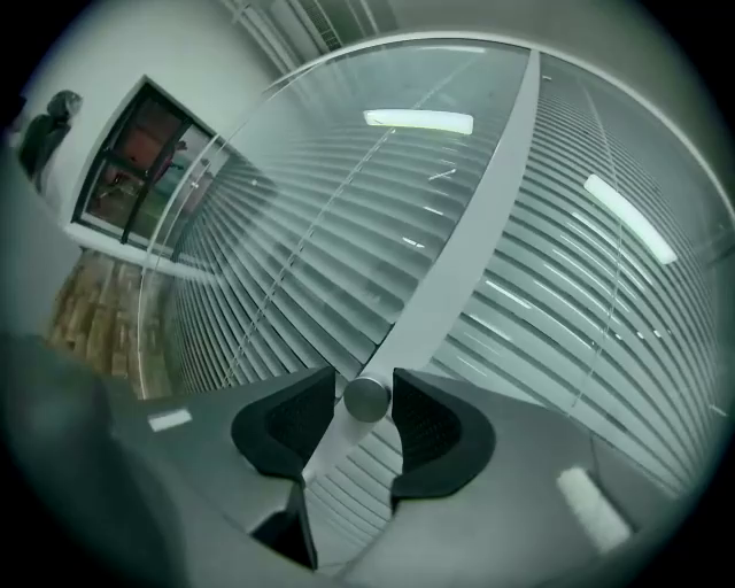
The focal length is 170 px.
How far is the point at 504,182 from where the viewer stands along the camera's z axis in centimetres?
10.9

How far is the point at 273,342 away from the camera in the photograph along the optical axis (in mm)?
190

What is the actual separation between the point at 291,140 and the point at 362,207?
1.061 ft

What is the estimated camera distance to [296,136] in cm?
29.6

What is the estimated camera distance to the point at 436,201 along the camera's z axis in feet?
0.504

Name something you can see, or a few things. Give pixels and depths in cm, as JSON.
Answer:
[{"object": "small round metal knob", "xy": [366, 399], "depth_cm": 9.8}]

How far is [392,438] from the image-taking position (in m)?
0.114

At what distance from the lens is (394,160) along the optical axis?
0.605 feet

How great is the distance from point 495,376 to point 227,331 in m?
0.343

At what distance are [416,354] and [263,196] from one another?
36.1 centimetres

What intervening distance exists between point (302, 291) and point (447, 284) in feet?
0.482

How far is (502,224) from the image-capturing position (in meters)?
0.105

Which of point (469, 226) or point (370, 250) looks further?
point (370, 250)

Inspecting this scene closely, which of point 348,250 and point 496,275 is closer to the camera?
point 496,275

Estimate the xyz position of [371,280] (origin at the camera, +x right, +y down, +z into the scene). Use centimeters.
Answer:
(0.2, -1.0, 15.9)

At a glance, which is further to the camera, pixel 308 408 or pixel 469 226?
pixel 469 226

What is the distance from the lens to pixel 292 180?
25.4 centimetres

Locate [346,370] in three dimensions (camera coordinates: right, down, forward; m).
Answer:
(-0.020, 0.072, 0.148)
